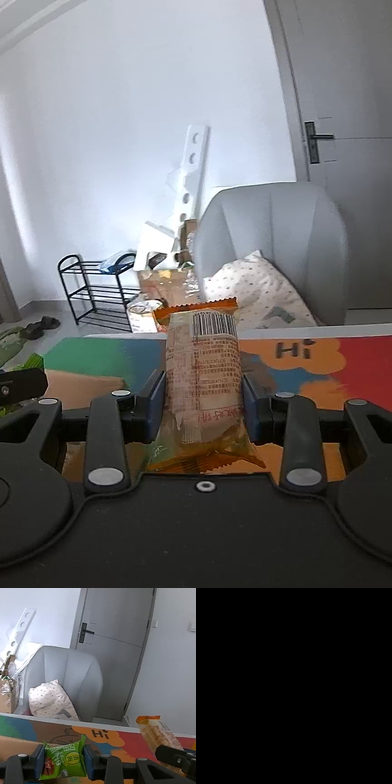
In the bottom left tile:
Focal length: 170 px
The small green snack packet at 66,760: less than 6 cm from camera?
no
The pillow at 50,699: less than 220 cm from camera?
yes
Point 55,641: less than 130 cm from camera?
no
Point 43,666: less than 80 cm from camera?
no
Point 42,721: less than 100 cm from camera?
yes
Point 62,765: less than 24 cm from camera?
yes
